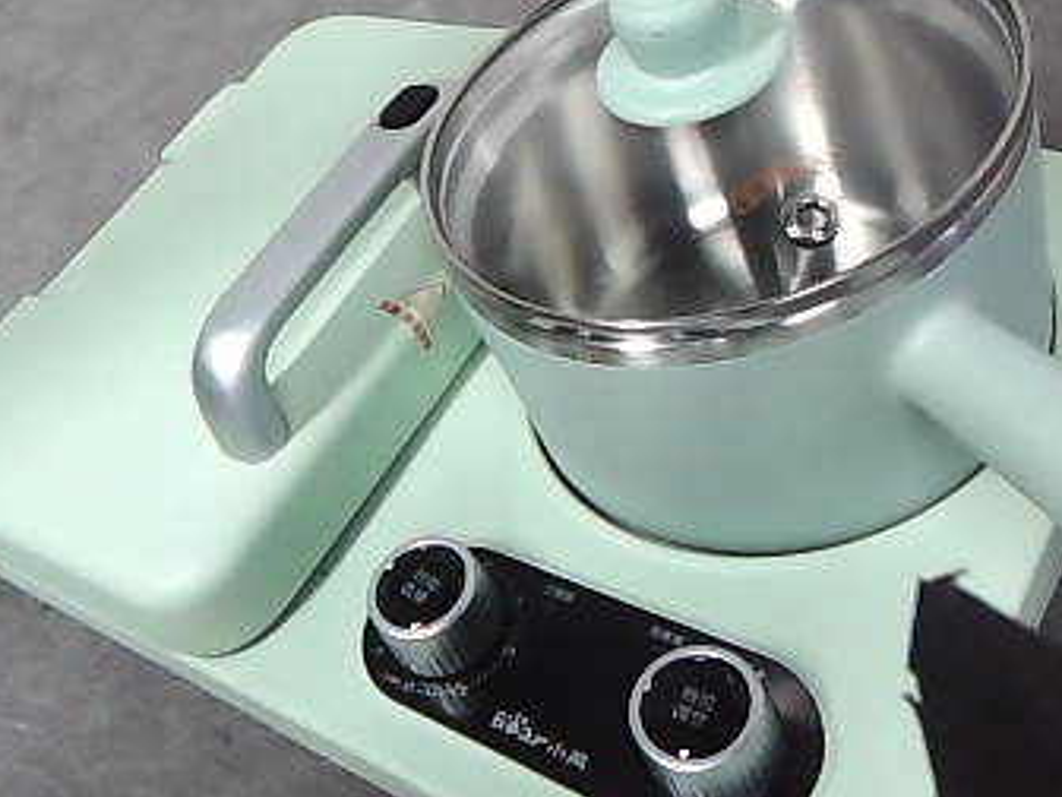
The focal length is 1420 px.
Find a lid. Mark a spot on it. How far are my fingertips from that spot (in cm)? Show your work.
Where the fingertips would meet: pixel (453, 632), depth ≈ 12.3 cm
Lid: pixel (750, 128), depth ≈ 36.9 cm
Forward = object depth − fingertip depth = 36.9 − 12.3 = 24.6 cm
Right of the fingertips ≈ 7.9 cm
Down from the fingertips ≈ -7.2 cm
Straight-line distance = √(forward² + right² + down²) = √(24.6² + 7.9² + (-7.2)²) = 26.8 cm
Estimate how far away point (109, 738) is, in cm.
48.6
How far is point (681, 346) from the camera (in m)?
0.32
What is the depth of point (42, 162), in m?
0.77
